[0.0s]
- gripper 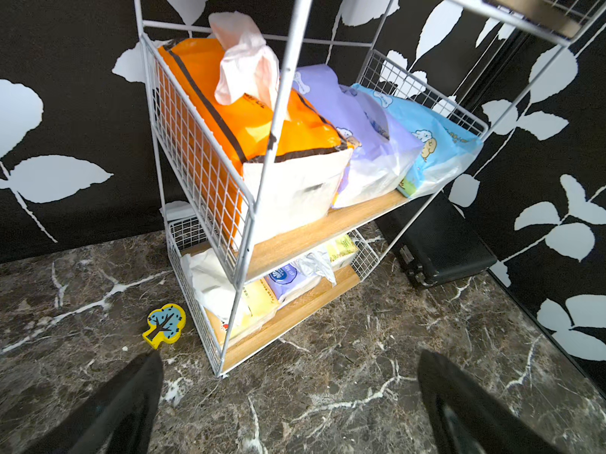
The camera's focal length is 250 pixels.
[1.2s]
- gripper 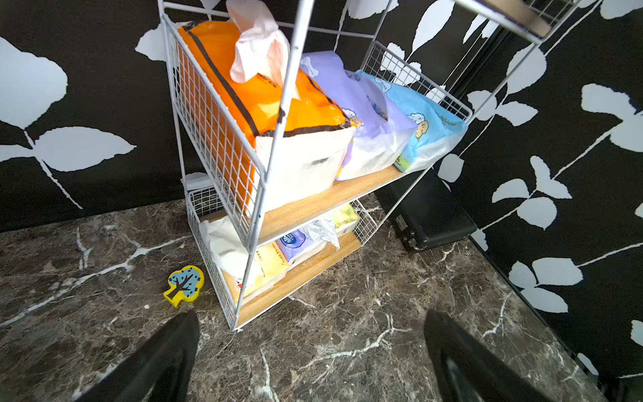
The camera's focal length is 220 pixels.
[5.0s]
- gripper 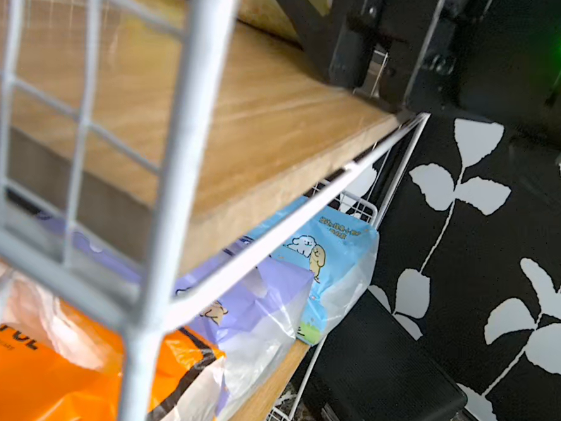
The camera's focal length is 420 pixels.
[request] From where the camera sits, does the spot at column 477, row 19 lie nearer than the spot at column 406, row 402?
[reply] yep
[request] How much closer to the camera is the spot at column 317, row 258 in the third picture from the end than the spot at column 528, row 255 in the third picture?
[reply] 23.9 cm
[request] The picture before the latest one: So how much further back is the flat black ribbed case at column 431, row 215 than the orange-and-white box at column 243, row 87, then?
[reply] about 41.0 cm
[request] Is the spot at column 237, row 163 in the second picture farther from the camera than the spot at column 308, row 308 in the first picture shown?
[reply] nope
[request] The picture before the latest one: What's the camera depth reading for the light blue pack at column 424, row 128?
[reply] about 26.7 cm
